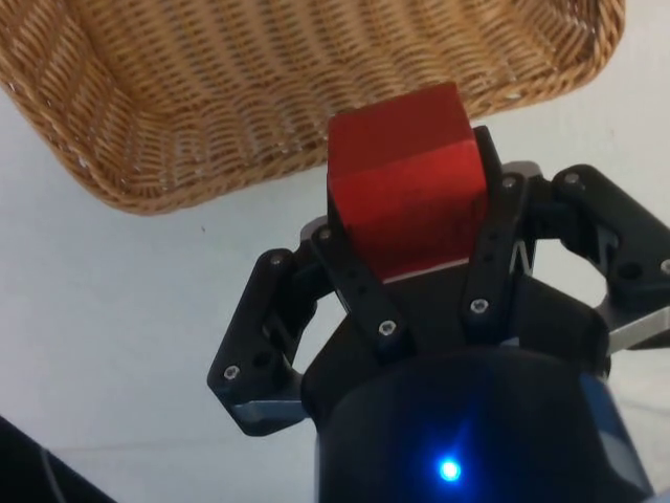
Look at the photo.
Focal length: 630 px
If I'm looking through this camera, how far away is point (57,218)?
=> About 453 mm
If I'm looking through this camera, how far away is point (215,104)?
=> About 380 mm
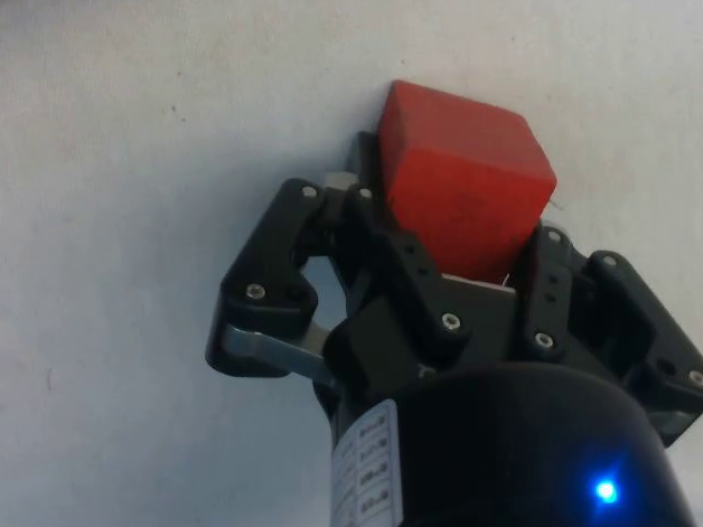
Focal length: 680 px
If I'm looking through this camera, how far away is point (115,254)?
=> About 266 mm
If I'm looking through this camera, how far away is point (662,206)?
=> About 290 mm
